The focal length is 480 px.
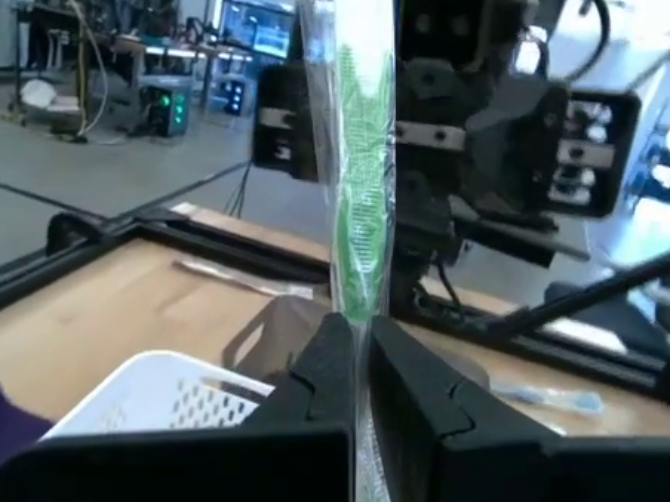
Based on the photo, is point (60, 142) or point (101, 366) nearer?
point (101, 366)

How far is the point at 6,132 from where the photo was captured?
3650mm

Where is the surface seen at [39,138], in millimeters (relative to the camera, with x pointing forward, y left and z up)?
(3700, 2358, 897)

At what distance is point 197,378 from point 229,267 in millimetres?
336

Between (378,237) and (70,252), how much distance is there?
20.83 inches

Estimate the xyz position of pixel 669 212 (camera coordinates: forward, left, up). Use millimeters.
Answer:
(4368, -2981, 344)

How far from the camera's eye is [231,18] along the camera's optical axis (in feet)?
16.712

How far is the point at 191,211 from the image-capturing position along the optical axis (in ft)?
2.584

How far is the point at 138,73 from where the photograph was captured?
4.493 meters

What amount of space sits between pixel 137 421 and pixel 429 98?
0.268m

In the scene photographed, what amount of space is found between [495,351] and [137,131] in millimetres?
4667

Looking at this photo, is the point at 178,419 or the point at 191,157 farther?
the point at 191,157

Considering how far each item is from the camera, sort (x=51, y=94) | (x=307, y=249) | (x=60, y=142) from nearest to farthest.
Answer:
1. (x=307, y=249)
2. (x=60, y=142)
3. (x=51, y=94)

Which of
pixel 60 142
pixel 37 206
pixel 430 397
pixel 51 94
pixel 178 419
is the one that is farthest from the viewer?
pixel 51 94

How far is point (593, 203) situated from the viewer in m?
0.220

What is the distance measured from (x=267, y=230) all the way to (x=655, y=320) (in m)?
2.021

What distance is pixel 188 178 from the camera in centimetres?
375.6

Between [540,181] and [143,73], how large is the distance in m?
5.026

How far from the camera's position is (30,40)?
4291 mm

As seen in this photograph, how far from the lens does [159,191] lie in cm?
331.7

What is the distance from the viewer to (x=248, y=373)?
0.413 m

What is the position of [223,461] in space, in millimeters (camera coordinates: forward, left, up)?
(36, 8, -16)

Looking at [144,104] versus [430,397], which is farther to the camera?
[144,104]
